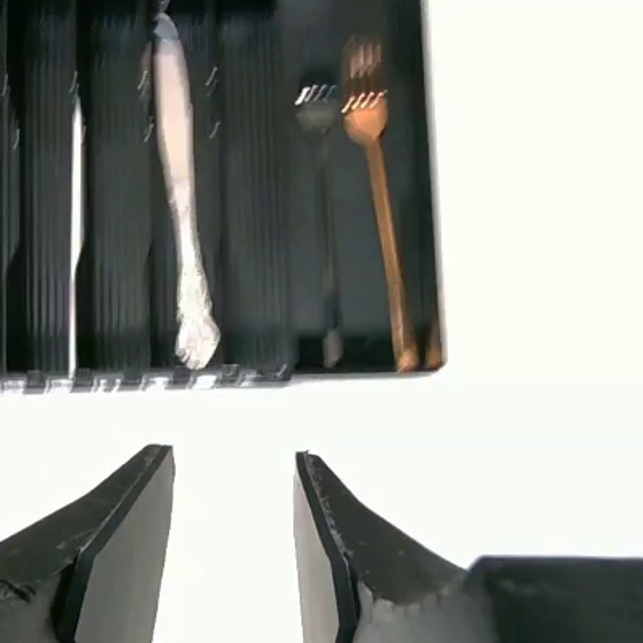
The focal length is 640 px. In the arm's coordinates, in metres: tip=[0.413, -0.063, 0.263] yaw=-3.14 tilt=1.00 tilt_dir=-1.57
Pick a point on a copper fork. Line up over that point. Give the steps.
Copper fork: at (363, 108)
Where the gripper would land: (241, 466)
Gap right in the picture ≈ 0.075 m
Gap up in the picture ≈ 0.229 m
Picture right, in the arm's axes = (cos(yaw), sin(yaw)) = (cos(-3.14), sin(-3.14)) = (-1.000, -0.002)
Picture up, in the arm's axes = (-sin(yaw), cos(yaw)) = (0.002, -1.000)
Move = gap right × picture right + gap up × picture up = 0.075 × (-1.000, -0.002) + 0.229 × (0.002, -1.000) = (-0.075, -0.229) m
Target = tip + move = (0.413, -0.063) + (-0.075, -0.229) = (0.338, -0.292) m
Length of the move = √((-0.075)² + (-0.229)²) = 0.241 m
Lined up before the move (within 0.02 m)? 0.241 ≥ 0.02, so no
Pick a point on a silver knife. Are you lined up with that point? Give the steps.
Silver knife: at (199, 331)
Where the gripper would land: (241, 466)
Gap right in the picture ≈ -0.028 m
Gap up in the picture ≈ 0.083 m
Picture right, in the arm's axes = (cos(yaw), sin(yaw)) = (cos(-3.14), sin(-3.14)) = (-1.000, -0.002)
Picture up, in the arm's axes = (-sin(yaw), cos(yaw)) = (0.002, -1.000)
Move = gap right × picture right + gap up × picture up = -0.028 × (-1.000, -0.002) + 0.083 × (0.002, -1.000) = (0.028, -0.083) m
Target = tip + move = (0.413, -0.063) + (0.028, -0.083) = (0.441, -0.146) m
Length of the move = √(0.028² + (-0.083)²) = 0.088 m
Lined up (within 0.02 m)? 0.088 ≥ 0.02, so no
